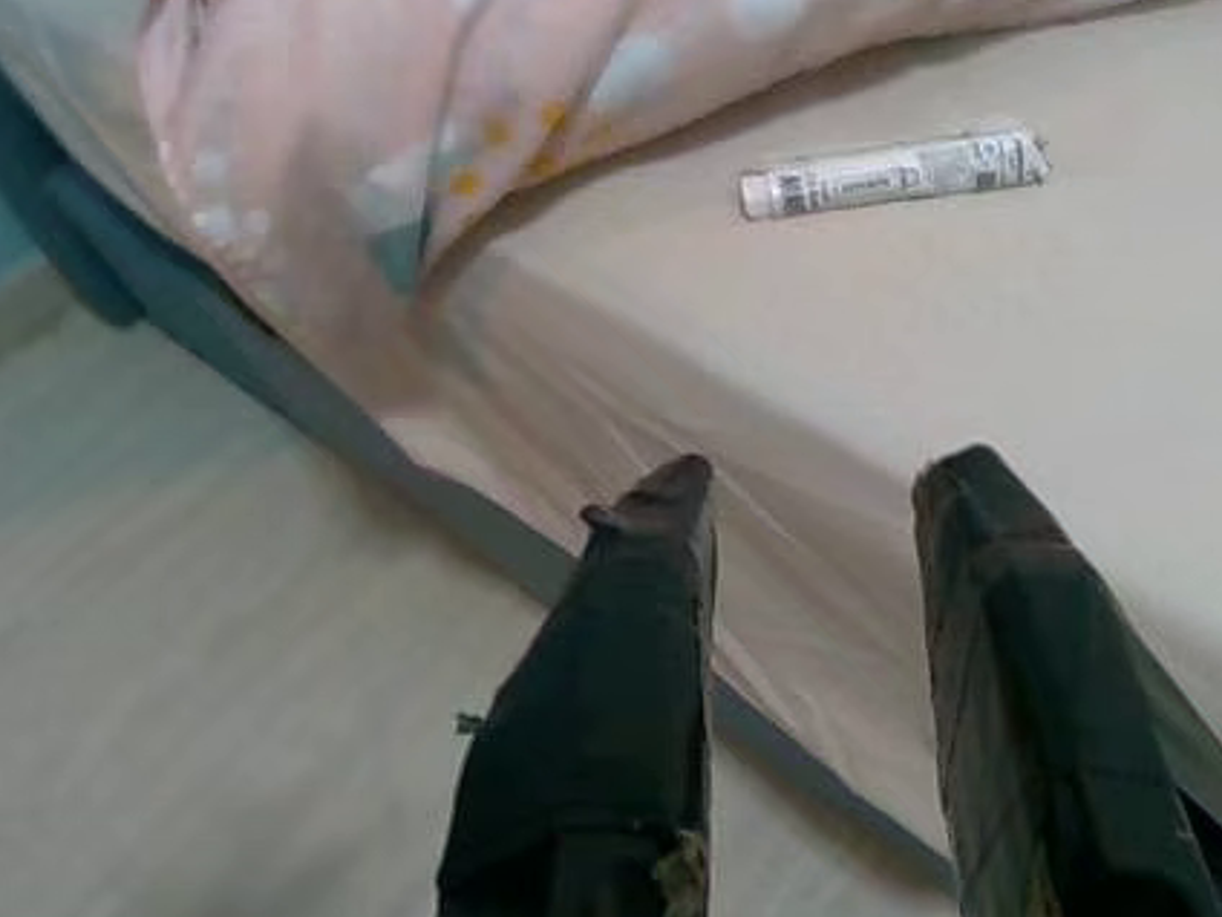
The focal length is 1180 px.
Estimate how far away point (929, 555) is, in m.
0.10
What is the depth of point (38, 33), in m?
0.79
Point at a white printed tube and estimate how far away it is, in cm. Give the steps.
Position in the image: (995, 157)
Endpoints: (743, 191), (1046, 151)
Apparent size = sqrt((1046 - 743)^2 + (191 - 151)^2) = 306 px
True size ≈ 13.7 cm
Distance = focal length * true size / apparent size = 1180 * 13.7 / 306 = 52.8 cm
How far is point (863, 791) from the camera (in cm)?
57.0
